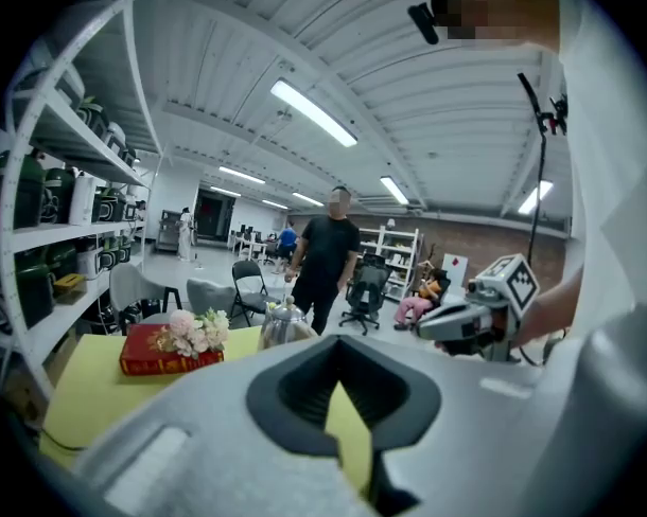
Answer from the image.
Query: I need the actual distance from the spot at pixel (213, 195) to the spot at pixel (205, 198), not the on-screen one. [m]
Result: 0.30 meters
Query: Which has the larger distance to the camera, the spot at pixel (219, 154) or the spot at pixel (461, 188)?
Result: the spot at pixel (219, 154)
Query: I need to know which of the spot at pixel (297, 326) and the spot at pixel (205, 198) is farther from the camera.
Result: the spot at pixel (205, 198)
Query: Which is nearer in depth, the spot at pixel (423, 245) or the spot at pixel (213, 195)?
Result: the spot at pixel (423, 245)
Query: How far is it from the spot at pixel (461, 188) over to the spot at pixel (423, 245) (m)?
Result: 1.77 meters
